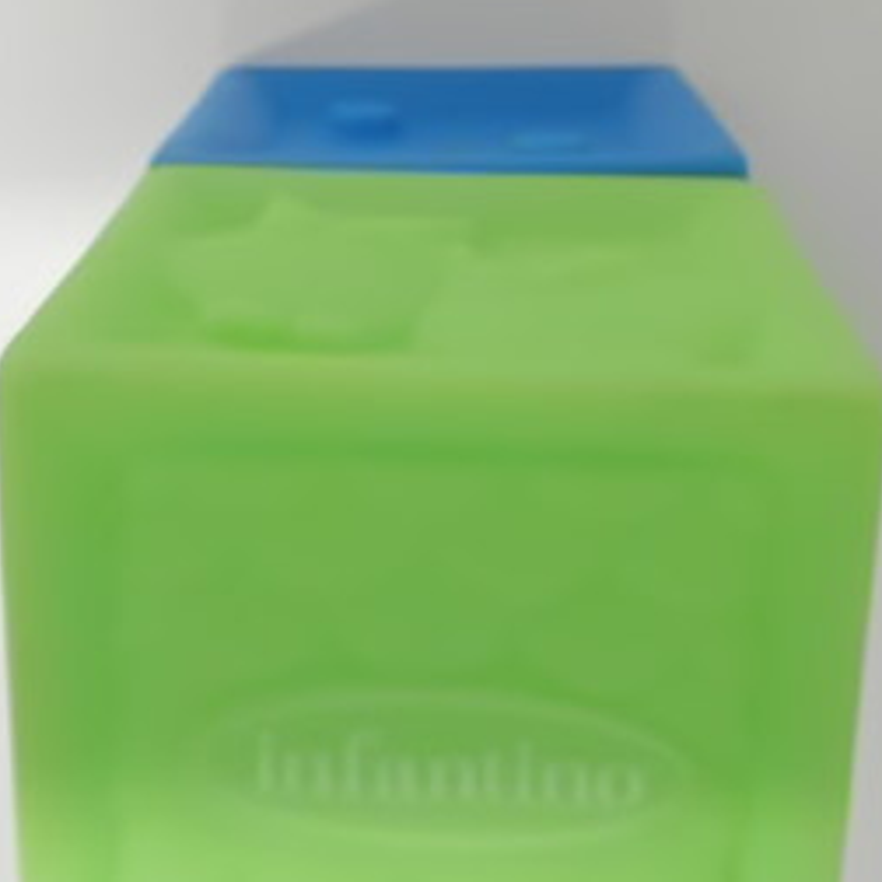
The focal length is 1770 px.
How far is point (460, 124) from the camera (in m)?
0.178
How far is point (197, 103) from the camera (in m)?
0.187
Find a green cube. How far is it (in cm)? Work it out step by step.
Location: (442, 505)
Edge pixels: (9, 629), (859, 652)
Apparent span = sqrt((859 - 9)**2 + (652 - 629)**2) = 850 px
Actual span ~ 5.3 cm
Distance from the camera = focal length * actual span / apparent span = 1770 * 5.3 / 850 = 11.0 cm
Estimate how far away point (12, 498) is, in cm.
10.7
